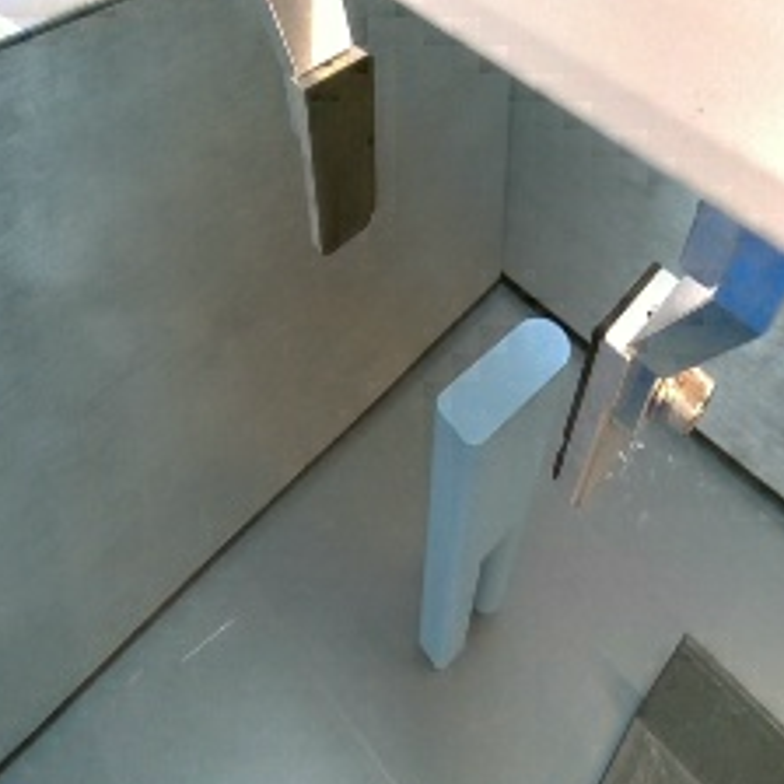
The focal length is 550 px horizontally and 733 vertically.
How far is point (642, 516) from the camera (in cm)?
33.6
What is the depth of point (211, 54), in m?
0.297
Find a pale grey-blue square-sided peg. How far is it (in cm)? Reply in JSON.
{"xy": [495, 428], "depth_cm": 17.3}
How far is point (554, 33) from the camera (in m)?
0.077
